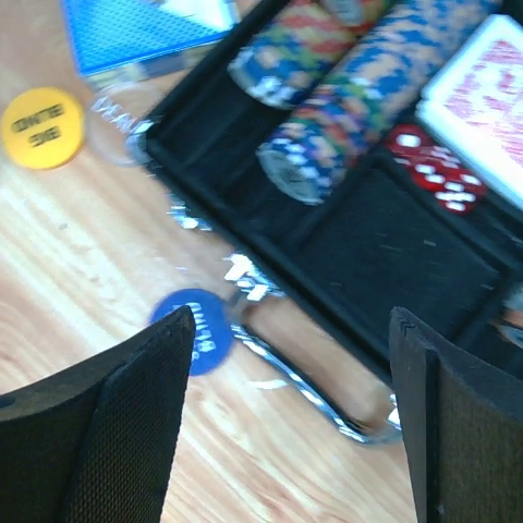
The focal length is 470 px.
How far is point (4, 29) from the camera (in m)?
0.280
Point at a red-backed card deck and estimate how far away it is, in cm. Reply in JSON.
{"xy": [513, 109], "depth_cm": 24.6}
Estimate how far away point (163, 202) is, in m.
0.268
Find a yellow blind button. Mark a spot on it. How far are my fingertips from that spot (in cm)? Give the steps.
Where the fingertips would meet: pixel (292, 320), depth ≈ 14.9 cm
Yellow blind button: pixel (41, 125), depth ≈ 26.9 cm
Ahead = object depth - fingertip depth = 26.9 - 14.9 = 12.0 cm
Right of the fingertips ≈ -15.0 cm
Down from the fingertips ≈ -9.6 cm
Distance = √(ahead² + right² + down²) = √(12.0² + (-15.0)² + (-9.6)²) = 21.5 cm
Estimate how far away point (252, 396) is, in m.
0.255
